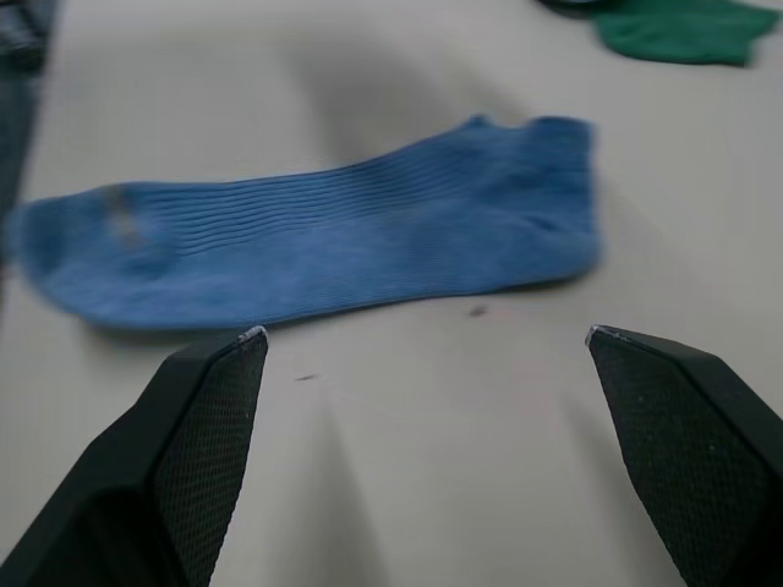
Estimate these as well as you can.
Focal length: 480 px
The longest visible dimension of the blue fabric is 205 millimetres.
From the viewpoint of this photo, the blue fabric is 187 millimetres away.
